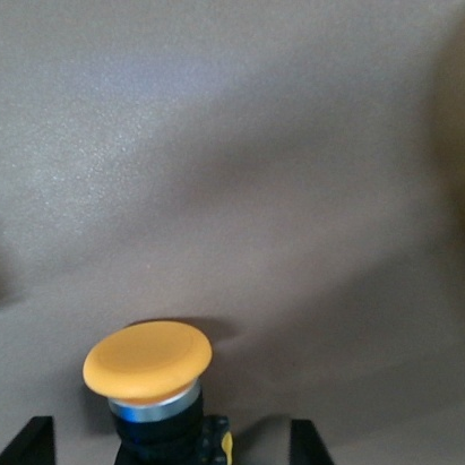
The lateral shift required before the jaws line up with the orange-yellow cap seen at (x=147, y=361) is 6mm to the left.
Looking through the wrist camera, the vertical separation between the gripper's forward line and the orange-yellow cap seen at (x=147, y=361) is 38mm up.
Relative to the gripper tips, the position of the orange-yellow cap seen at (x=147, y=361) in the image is higher.
